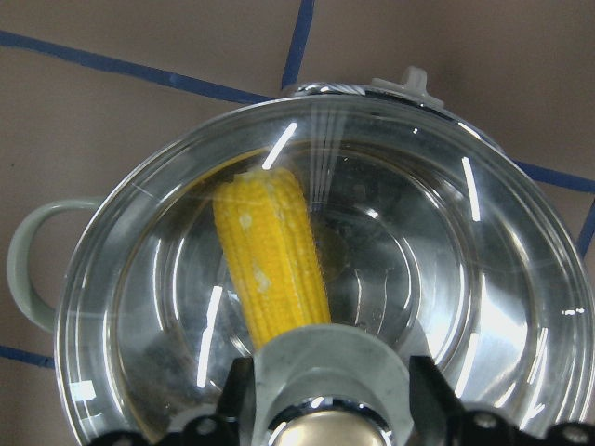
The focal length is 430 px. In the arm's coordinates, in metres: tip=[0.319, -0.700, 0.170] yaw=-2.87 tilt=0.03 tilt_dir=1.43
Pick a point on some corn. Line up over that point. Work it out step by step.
Corn: pixel (261, 213)
Going straight down, the gripper lands at: (331, 378)
Offset right in the picture ~ -0.032 m
Offset up in the picture ~ 0.053 m
Picture right, in the arm's axes = (cos(yaw), sin(yaw)) = (cos(-2.87), sin(-2.87)) = (-0.963, -0.268)
Picture up, in the arm's axes = (-sin(yaw), cos(yaw)) = (0.268, -0.963)
Move = offset right * picture right + offset up * picture up = -0.032 * (-0.963, -0.268) + 0.053 * (0.268, -0.963) = (0.045, -0.042) m
New position = tip + move = (0.319, -0.700) + (0.045, -0.042) = (0.364, -0.742) m
Length of the move = sqrt(0.045**2 + (-0.042)**2) = 0.062 m
Lined up before moving (within 0.02 m)? 0.062 >= 0.02, so no
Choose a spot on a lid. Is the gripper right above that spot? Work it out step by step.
Lid: pixel (449, 259)
Going straight down, the gripper lands at: (331, 378)
Offset right in the picture ~ 0.079 m
Offset up in the picture ~ 0.019 m
Picture right, in the arm's axes = (cos(yaw), sin(yaw)) = (cos(-2.87), sin(-2.87)) = (-0.963, -0.268)
Picture up, in the arm's axes = (-sin(yaw), cos(yaw)) = (0.268, -0.963)
Move = offset right * picture right + offset up * picture up = 0.079 * (-0.963, -0.268) + 0.019 * (0.268, -0.963) = (-0.071, -0.039) m
New position = tip + move = (0.319, -0.700) + (-0.071, -0.039) = (0.248, -0.739) m
Length of the move = sqrt((-0.071)**2 + (-0.039)**2) = 0.081 m
Lined up (within 0.02 m)? 0.081 >= 0.02, so no
